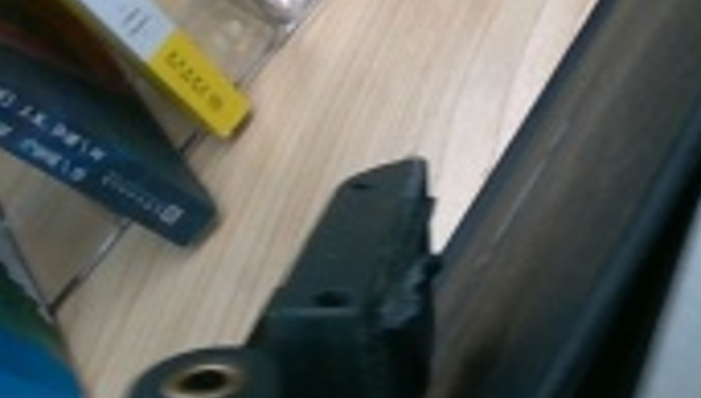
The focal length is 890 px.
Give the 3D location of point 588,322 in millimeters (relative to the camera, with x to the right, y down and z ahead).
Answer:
(21, 11, 75)

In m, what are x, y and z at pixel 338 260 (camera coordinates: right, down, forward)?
(-0.001, 0.006, 0.087)

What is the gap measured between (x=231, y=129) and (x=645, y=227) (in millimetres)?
235

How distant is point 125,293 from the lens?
0.291 m

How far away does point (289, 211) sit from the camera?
0.902ft

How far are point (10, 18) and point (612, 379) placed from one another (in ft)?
0.784

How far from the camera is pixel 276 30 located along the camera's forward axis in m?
0.308

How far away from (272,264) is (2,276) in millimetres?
87

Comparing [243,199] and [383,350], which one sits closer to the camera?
[383,350]

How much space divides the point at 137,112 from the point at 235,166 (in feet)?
0.115

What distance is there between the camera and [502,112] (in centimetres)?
25.4

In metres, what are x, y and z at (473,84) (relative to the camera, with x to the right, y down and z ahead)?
(0.037, -0.034, 0.264)

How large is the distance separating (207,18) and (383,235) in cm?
24.9

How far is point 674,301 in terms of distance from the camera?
75 mm

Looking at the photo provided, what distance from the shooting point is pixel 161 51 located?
0.265m

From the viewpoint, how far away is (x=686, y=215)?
0.077m

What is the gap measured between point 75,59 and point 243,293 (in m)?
0.090

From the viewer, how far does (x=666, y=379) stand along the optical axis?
7.4 centimetres

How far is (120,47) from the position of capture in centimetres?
26.3
